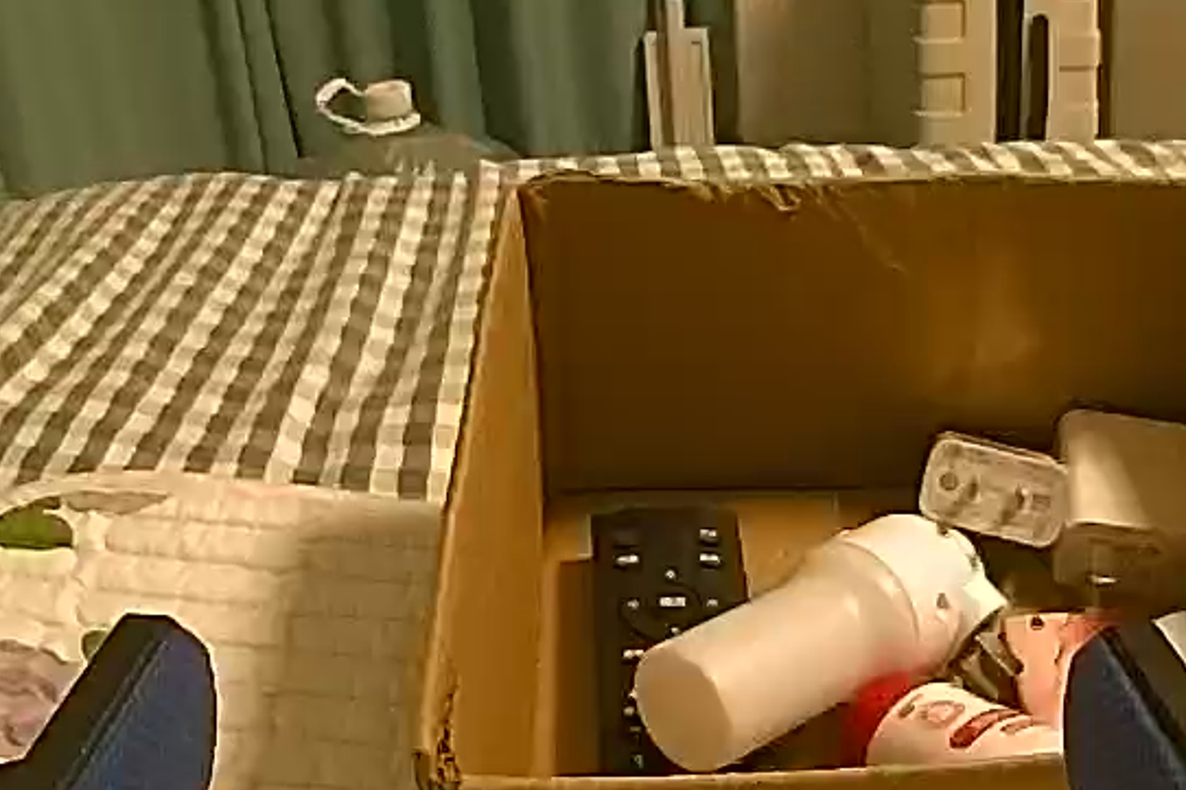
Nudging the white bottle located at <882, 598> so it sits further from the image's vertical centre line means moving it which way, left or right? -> right
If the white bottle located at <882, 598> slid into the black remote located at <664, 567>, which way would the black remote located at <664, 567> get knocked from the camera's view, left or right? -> left
